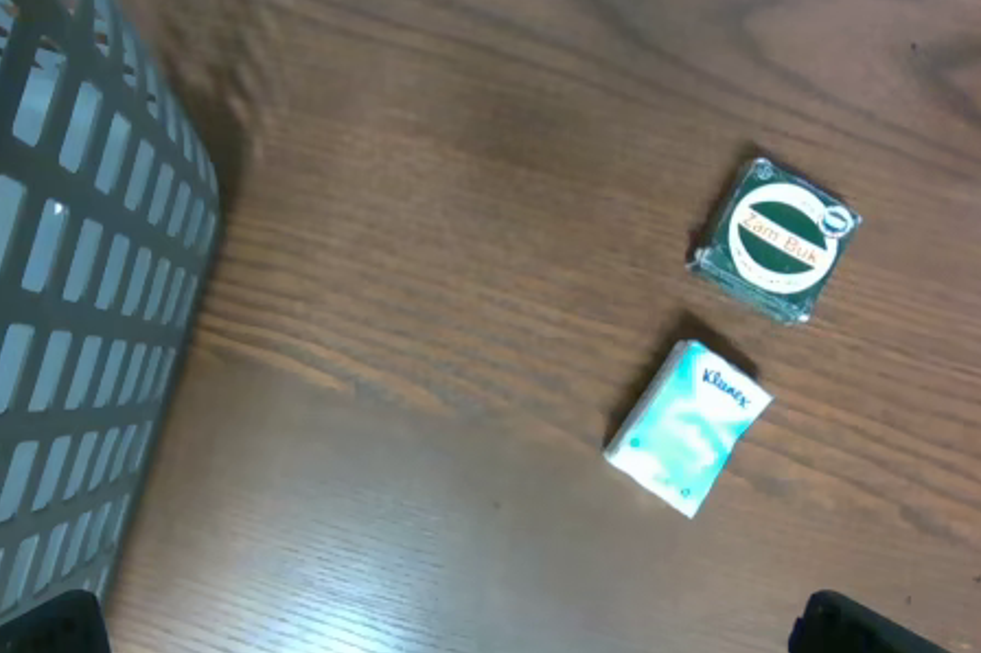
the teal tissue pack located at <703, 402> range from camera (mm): 348
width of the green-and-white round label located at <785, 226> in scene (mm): 55
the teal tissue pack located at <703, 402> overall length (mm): 72
